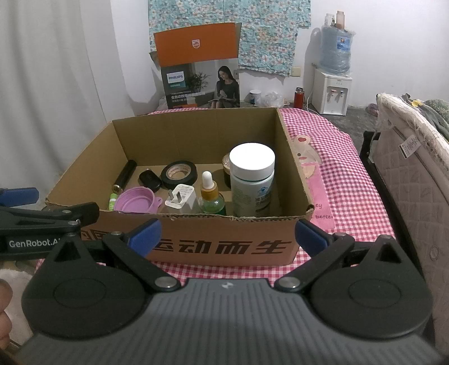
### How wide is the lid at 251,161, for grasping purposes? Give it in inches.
1.9 inches

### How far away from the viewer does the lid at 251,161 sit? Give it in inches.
9.1 inches

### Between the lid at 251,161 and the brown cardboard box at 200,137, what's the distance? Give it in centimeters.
17.3 centimeters

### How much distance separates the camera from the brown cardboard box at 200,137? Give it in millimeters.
377 millimeters

